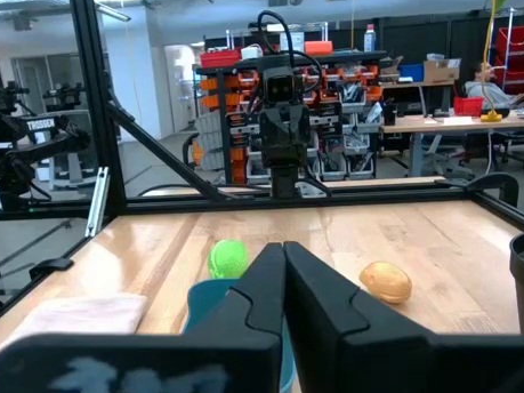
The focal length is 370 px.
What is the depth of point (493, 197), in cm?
70.5
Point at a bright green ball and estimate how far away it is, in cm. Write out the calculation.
Location: (226, 258)
Endpoints: (208, 259), (247, 259)
Span in pixels = 247 - 208 = 39 px
True span ≈ 5.2 cm
Depth = focal length * true span / span in pixels = 370 * 5.2 / 39 = 49.3 cm
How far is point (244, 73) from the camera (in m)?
2.495
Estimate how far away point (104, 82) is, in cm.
71.9
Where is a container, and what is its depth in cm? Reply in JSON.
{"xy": [206, 294], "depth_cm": 37.9}
